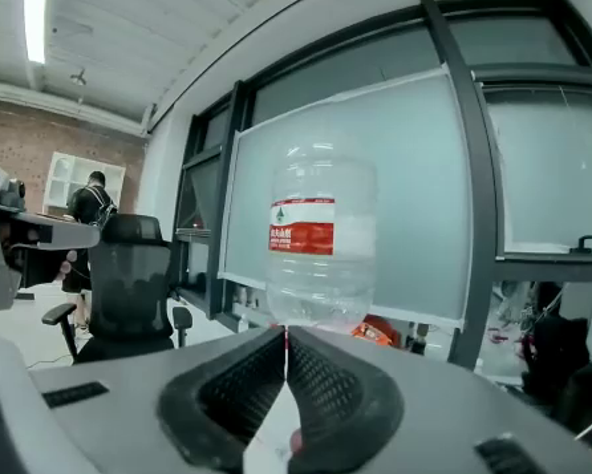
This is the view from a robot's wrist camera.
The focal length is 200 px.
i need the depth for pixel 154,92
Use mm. 1816 mm
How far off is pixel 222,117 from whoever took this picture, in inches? 72.2 in
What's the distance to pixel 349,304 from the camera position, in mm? 364 mm
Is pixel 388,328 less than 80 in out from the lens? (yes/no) Yes
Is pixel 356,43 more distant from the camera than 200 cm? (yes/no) No
